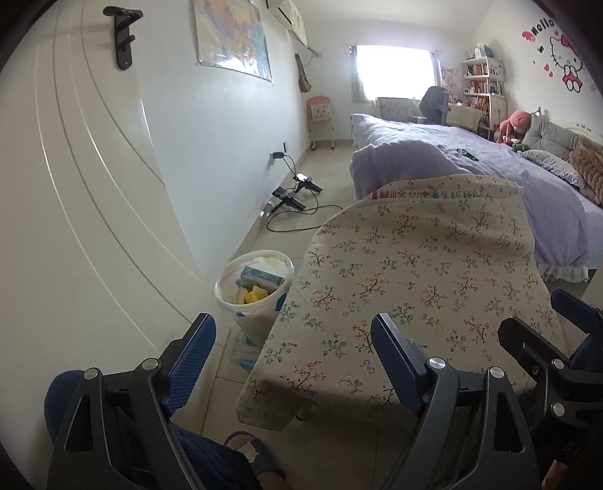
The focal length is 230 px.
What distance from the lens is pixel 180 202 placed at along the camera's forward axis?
0.689m

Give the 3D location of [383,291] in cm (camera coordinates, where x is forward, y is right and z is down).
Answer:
(40.6, 16.7, 7.0)

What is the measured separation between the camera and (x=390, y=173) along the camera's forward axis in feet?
1.659

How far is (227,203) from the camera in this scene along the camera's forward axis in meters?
0.983

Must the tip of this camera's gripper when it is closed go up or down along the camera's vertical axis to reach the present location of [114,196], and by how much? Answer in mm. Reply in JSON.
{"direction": "up", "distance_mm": 145}

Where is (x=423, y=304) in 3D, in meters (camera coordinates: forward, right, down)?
(0.362, 0.231, 0.090)

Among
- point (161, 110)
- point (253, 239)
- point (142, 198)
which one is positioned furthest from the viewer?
point (253, 239)

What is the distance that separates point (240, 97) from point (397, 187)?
1.016 m

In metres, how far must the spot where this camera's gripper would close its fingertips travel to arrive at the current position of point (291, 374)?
0.224

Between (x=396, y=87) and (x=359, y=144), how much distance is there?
2.067m

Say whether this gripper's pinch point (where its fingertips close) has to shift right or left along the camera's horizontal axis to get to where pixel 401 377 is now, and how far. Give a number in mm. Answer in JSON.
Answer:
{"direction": "right", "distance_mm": 44}

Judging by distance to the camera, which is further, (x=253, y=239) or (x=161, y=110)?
(x=253, y=239)

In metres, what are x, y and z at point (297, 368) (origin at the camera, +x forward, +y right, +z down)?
(0.312, 0.005, 0.168)

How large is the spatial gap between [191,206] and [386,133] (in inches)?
37.96

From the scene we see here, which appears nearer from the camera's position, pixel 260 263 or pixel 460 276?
pixel 460 276

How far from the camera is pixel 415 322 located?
0.339 meters

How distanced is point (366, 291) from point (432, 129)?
1.513 m

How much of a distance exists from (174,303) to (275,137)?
1.475 m

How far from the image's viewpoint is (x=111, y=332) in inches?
12.17

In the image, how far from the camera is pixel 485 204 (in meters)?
0.410

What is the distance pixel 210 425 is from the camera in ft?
1.635

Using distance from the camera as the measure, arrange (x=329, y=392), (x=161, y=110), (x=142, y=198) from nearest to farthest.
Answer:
1. (x=329, y=392)
2. (x=142, y=198)
3. (x=161, y=110)

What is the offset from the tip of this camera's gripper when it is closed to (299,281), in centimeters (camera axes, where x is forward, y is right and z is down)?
(33.1, 1.0, 1.9)

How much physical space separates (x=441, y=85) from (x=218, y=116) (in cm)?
336.7

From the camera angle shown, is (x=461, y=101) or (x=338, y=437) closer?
(x=338, y=437)

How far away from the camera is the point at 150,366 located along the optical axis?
0.224ft

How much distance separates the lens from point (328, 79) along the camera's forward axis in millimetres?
2393
